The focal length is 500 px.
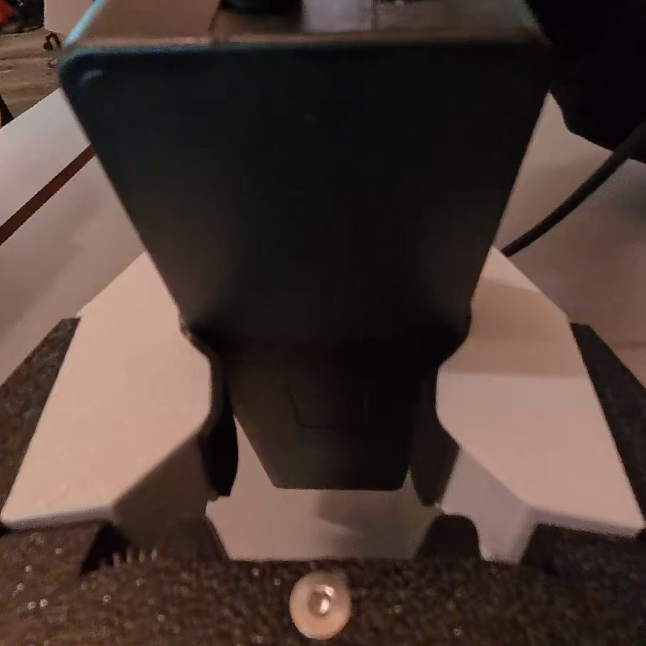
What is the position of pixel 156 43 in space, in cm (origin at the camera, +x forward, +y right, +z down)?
(4.1, -1.5, -2.5)

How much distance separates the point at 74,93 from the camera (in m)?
0.045

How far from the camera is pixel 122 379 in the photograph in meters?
0.082

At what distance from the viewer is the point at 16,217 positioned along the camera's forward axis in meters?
0.420

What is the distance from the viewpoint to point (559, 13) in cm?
22.4

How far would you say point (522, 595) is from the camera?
0.180 feet

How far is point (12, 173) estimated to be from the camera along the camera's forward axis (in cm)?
48.0

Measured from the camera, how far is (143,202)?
57 mm

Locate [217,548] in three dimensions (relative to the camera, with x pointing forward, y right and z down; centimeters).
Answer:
(6.2, -1.2, 2.5)

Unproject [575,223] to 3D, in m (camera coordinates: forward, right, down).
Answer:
(0.311, 0.160, -0.067)

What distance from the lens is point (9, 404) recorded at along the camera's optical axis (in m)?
0.078

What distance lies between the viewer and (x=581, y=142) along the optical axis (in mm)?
380
